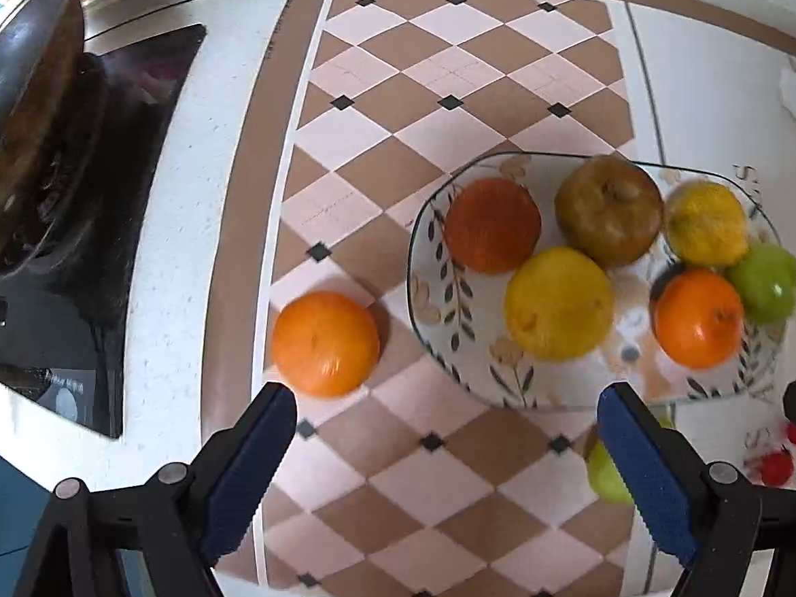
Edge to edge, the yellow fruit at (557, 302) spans 5.8cm.
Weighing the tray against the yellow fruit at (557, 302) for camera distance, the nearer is the yellow fruit.
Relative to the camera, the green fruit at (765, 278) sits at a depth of 20.9cm.
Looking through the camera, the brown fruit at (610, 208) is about 21.3cm away.
